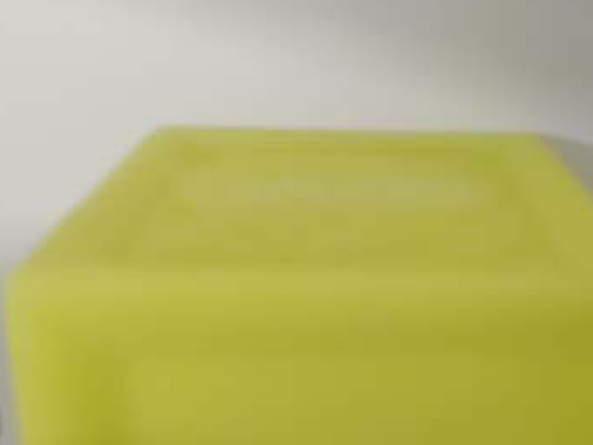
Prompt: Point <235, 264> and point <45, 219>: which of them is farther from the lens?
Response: point <45, 219>

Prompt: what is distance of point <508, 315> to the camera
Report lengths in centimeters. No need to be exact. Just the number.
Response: 7

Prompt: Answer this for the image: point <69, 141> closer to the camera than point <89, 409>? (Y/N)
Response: N

